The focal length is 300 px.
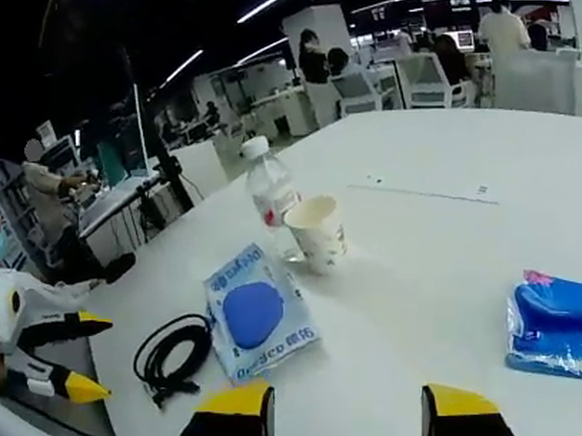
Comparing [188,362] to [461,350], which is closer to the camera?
[461,350]

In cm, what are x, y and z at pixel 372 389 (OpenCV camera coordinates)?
(6.6, 14.5, 21.9)

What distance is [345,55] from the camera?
8.980 feet

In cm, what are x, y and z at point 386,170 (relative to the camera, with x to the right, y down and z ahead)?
(19.2, -9.9, 58.8)

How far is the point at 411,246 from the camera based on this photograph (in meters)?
0.361

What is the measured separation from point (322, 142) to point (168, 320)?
2.361ft

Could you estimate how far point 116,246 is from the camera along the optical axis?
1690 millimetres

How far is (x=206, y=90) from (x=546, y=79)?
5.472 meters

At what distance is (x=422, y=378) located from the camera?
208mm

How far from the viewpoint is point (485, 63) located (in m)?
2.323

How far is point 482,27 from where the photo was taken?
185.2 centimetres

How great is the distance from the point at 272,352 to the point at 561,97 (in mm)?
1560

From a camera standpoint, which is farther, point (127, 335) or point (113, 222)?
point (113, 222)

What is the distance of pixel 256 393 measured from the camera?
0.305 ft

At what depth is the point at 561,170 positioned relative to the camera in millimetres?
371

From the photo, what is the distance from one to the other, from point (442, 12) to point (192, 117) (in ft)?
14.714

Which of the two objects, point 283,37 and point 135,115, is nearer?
point 135,115

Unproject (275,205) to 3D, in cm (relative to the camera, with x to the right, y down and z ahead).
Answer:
(-2.0, -1.6, 38.2)

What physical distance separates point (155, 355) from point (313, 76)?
3627 millimetres

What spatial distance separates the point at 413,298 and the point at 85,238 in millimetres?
745

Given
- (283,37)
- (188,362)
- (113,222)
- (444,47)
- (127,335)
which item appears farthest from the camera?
(283,37)

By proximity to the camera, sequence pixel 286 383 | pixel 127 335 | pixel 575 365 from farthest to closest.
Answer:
pixel 127 335
pixel 286 383
pixel 575 365

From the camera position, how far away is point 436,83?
2.222m
